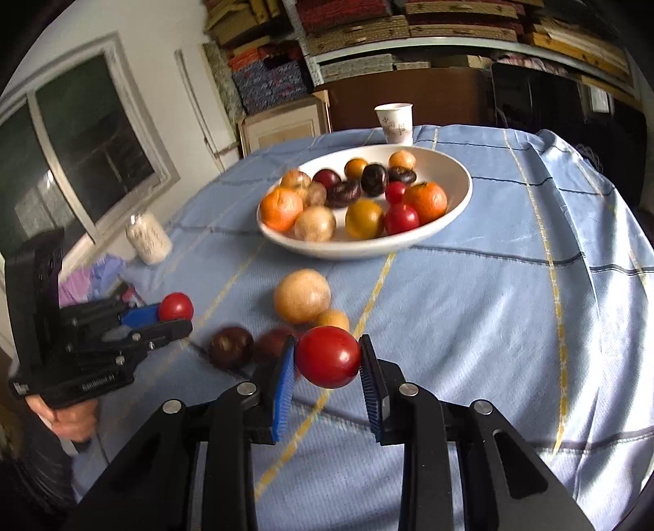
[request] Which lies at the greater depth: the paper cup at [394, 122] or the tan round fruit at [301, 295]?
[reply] The paper cup.
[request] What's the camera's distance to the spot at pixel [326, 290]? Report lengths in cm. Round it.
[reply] 20 cm.
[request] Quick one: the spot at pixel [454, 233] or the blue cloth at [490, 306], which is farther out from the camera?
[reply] The spot at pixel [454, 233].
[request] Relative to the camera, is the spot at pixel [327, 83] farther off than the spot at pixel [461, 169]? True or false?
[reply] True.
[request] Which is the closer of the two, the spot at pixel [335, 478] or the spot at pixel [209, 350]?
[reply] The spot at pixel [335, 478].
